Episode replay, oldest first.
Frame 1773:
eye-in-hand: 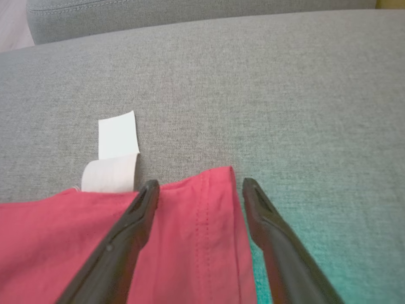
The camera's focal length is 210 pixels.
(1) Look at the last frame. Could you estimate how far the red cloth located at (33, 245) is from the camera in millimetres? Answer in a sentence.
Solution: The distance between the lens and the red cloth located at (33, 245) is 93 mm.
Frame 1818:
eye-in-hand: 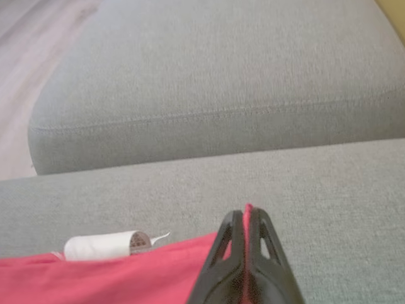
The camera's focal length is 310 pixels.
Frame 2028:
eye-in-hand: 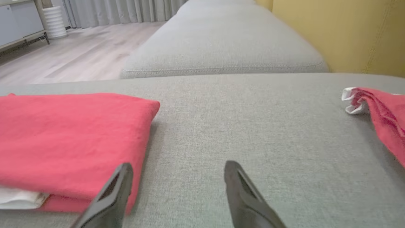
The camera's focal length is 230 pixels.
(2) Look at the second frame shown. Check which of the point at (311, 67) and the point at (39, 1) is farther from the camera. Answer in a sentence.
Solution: Between the point at (311, 67) and the point at (39, 1), the more distant from the lens is the point at (39, 1).
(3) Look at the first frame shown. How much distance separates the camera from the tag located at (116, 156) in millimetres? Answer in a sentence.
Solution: The depth of the tag located at (116, 156) is 124 mm.
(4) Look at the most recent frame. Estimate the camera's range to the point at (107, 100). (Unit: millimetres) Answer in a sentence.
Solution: The estimated depth of the point at (107, 100) from the camera is 227 mm.
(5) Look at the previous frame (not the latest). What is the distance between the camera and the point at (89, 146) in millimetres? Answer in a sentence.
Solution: The camera is separated from the point at (89, 146) by 420 mm.
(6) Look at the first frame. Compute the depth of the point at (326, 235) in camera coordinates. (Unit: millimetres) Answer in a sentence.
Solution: The camera sees the point at (326, 235) at a depth of 97 mm.
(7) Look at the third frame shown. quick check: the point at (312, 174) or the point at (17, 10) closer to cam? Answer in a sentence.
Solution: Comparing the point at (312, 174) with the point at (17, 10), the nearer to the camera is the point at (312, 174).
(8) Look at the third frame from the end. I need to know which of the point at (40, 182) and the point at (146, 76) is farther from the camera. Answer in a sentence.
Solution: Of the point at (40, 182) and the point at (146, 76), the more remote from the camera is the point at (146, 76).
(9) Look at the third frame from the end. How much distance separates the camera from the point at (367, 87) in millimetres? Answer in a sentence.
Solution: The distance from the camera to the point at (367, 87) is 136 mm.
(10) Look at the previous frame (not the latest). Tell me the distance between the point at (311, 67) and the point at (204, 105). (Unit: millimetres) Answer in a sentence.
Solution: Taking depth into account, the point at (311, 67) and the point at (204, 105) are 137 mm apart.
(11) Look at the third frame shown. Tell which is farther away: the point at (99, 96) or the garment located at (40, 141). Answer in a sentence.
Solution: Of the point at (99, 96) and the garment located at (40, 141), the one with the larger depth is the point at (99, 96).
